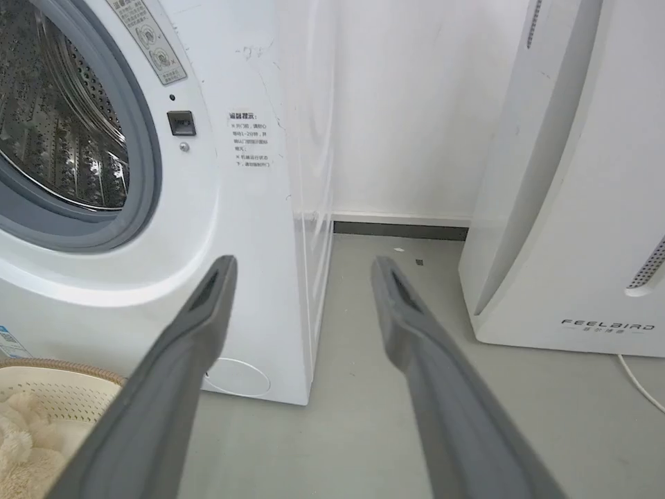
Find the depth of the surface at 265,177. 297 millimeters
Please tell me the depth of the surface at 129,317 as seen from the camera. 451 millimeters
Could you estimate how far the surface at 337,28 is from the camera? 661 millimeters
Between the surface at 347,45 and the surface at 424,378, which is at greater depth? The surface at 347,45
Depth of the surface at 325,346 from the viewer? 680 millimeters
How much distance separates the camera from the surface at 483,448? 62 millimeters
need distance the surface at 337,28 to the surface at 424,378 745 millimeters
